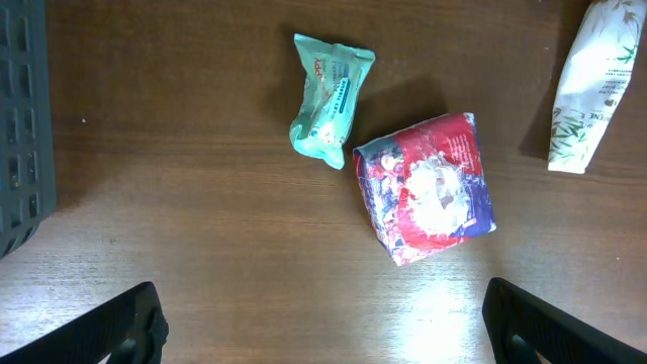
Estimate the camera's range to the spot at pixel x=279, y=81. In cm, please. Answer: It's roughly 34.6 cm from the lens.
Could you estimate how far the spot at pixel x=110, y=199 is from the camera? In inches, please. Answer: I'd say 13.6 in.
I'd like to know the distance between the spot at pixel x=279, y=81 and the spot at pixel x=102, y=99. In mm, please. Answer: ~179 mm
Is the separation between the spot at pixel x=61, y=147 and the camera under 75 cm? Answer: Yes
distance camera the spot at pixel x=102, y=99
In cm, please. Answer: I'd estimate 32.8 cm.
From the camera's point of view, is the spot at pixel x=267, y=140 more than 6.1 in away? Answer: Yes
